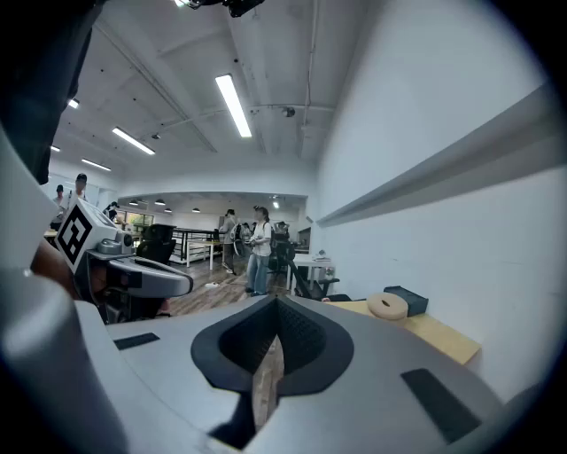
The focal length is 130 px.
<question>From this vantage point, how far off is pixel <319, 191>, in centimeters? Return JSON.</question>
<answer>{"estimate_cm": 266.6}</answer>
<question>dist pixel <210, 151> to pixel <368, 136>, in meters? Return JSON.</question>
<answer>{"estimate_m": 3.697}</answer>
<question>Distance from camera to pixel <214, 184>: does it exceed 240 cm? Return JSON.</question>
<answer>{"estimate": true}</answer>
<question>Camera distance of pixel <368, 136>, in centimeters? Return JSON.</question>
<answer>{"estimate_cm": 90.1}</answer>
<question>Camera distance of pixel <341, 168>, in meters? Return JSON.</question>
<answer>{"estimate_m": 1.536}</answer>
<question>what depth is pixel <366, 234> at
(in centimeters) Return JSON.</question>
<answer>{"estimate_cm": 117.8}</answer>
